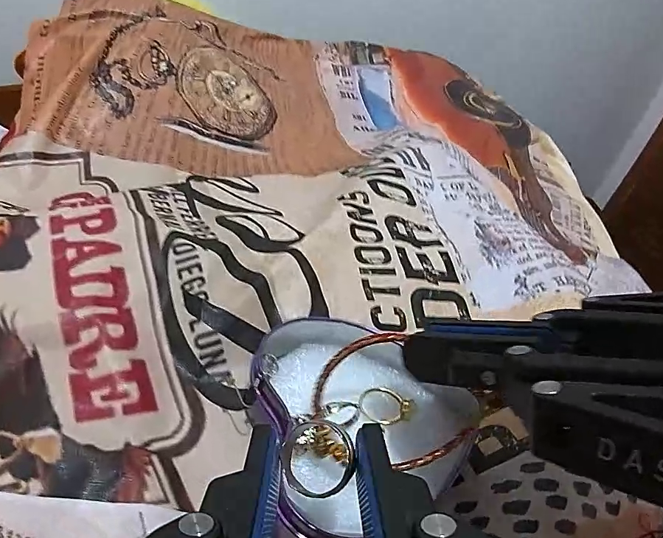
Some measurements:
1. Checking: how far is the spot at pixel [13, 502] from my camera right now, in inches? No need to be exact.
5 inches
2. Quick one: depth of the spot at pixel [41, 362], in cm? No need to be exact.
16 centimetres
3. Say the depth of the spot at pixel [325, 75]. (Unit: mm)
665 millimetres
